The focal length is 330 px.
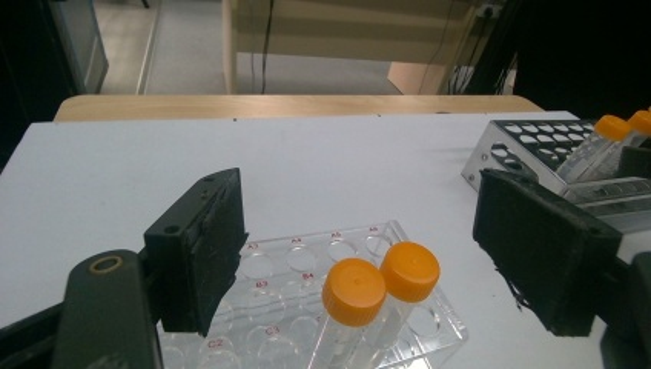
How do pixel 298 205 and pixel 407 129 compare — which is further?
pixel 407 129

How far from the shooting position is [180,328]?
0.072 metres

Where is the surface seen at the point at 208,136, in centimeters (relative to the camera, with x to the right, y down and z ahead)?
(-12.7, -5.2, 36.6)

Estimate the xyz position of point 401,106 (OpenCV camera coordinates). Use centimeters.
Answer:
(12.8, -12.6, 54.9)

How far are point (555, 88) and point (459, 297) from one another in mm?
1330

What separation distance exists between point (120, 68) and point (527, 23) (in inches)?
80.48

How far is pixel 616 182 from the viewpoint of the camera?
300 millimetres

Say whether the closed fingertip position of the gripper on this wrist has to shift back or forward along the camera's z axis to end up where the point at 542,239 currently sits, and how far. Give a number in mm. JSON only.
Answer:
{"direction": "back", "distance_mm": 34}

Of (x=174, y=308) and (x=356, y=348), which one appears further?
(x=356, y=348)

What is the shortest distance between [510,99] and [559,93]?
781 mm

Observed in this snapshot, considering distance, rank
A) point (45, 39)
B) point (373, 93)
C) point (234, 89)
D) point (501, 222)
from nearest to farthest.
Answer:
point (501, 222) < point (45, 39) < point (234, 89) < point (373, 93)

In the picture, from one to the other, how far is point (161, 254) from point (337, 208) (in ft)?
0.824

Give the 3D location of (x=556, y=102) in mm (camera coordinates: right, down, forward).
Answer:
(879, -306, 1245)

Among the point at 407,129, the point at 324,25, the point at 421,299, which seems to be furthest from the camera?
the point at 324,25

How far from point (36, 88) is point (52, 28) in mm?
204

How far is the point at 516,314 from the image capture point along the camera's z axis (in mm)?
257

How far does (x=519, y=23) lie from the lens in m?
1.335

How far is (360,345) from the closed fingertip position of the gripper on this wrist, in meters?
0.073

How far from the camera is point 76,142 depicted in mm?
322

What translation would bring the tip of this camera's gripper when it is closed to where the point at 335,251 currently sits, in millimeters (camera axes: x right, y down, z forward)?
(-4, 31, 74)

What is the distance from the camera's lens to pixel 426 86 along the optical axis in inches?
73.68

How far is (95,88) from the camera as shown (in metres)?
1.480

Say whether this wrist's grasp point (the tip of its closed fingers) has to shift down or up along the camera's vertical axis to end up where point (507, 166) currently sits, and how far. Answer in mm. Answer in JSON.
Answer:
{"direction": "up", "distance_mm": 24}

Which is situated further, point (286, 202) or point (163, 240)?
point (286, 202)

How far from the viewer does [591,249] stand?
0.068 metres

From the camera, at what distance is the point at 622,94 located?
1.019 m

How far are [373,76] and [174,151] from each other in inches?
87.55
